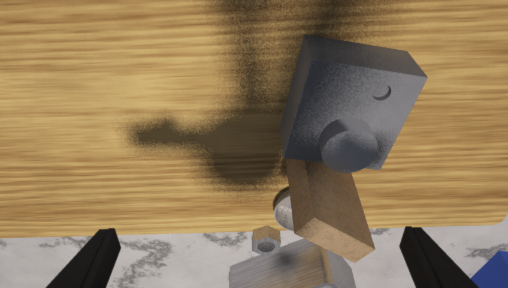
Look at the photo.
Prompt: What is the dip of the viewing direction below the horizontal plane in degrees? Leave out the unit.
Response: 52

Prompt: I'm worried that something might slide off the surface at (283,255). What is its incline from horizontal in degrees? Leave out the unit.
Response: 90

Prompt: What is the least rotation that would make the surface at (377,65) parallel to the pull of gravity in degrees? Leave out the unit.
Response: 0

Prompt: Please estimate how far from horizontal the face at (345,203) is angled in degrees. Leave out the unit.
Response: 90

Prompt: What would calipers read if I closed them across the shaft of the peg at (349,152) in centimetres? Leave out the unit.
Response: 3.4

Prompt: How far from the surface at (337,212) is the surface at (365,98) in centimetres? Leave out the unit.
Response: 7.4

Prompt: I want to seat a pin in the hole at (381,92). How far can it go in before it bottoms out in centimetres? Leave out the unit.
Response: 0.4

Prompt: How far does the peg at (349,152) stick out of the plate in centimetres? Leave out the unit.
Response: 1.3

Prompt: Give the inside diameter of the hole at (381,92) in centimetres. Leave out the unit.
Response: 1.1

